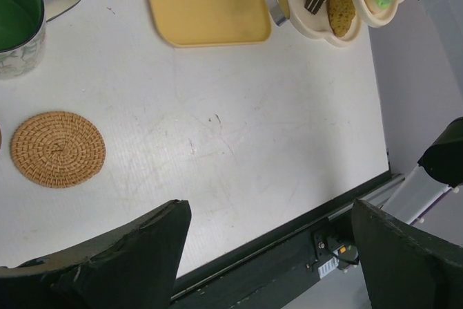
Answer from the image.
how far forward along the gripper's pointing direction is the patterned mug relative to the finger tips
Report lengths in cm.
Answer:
Close to 27.6 centimeters.
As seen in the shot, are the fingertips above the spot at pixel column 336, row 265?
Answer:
Yes.
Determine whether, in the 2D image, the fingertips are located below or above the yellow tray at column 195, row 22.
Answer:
In the 2D image, the fingertips are below the yellow tray at column 195, row 22.
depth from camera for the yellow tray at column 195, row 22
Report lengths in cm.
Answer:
I'd estimate 48.6 centimeters.
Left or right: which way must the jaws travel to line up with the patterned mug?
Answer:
left
